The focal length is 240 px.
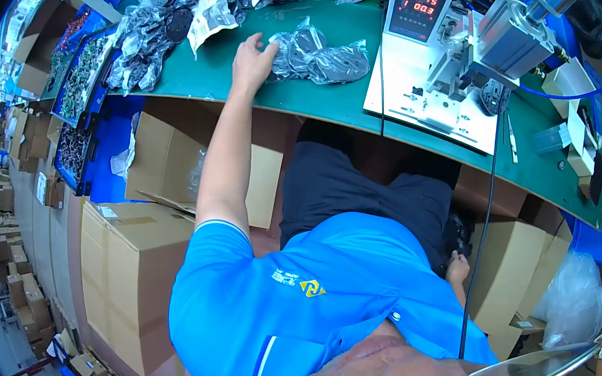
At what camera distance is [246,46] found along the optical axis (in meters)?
0.415

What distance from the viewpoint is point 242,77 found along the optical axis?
407 mm

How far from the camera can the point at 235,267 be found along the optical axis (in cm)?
26.5

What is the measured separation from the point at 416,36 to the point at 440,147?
25.4 centimetres

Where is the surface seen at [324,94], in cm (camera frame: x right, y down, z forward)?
(4.6, -19.6, 47.1)

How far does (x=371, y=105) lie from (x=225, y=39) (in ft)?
1.433

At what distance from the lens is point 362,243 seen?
372 millimetres

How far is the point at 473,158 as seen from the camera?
0.413m

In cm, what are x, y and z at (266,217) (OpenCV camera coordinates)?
(-12.8, 10.7, 86.4)

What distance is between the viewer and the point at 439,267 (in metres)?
0.547

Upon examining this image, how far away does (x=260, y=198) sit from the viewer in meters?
0.844

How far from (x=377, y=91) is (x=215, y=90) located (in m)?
0.382

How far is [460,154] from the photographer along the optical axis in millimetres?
418

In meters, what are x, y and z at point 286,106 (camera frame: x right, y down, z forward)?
(-0.033, -0.173, 0.488)

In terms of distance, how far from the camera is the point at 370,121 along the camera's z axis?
0.455m
